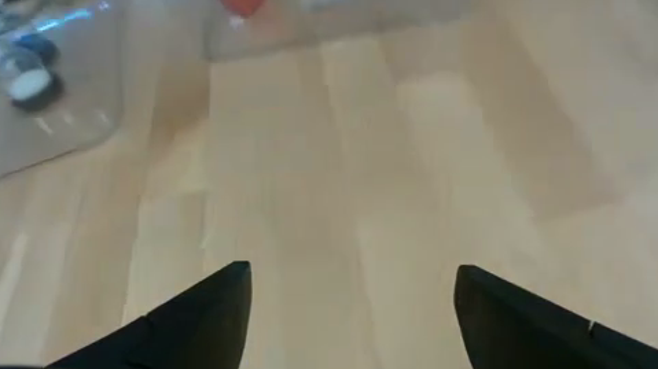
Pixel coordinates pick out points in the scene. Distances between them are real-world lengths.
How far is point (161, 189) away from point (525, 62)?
26.4 centimetres

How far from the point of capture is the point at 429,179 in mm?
268

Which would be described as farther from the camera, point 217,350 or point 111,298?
point 111,298

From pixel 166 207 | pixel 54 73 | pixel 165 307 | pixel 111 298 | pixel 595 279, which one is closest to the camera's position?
pixel 165 307

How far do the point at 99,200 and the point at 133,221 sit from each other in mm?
39

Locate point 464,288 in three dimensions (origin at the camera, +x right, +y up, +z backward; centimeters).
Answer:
(3.1, -2.4, -10.1)

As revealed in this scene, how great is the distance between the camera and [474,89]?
30.5cm

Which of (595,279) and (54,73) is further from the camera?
(54,73)

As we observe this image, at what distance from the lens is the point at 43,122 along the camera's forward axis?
373 mm

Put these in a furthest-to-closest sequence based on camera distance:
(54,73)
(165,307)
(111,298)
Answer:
(54,73) > (111,298) > (165,307)

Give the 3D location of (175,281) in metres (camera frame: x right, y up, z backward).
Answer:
(-0.090, -0.057, -0.254)

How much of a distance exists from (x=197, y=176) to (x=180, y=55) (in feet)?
0.490

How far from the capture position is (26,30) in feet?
1.377

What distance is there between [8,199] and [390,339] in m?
0.299

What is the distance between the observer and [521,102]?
291mm

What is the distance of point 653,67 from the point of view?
28.9 centimetres

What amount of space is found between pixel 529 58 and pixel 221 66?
0.235m

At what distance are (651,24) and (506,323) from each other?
1.066ft

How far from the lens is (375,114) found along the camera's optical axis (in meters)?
0.308

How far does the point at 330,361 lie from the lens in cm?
21.2

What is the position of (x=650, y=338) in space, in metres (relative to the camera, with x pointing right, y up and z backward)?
(0.140, -0.067, -0.195)

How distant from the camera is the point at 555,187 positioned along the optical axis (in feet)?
0.819
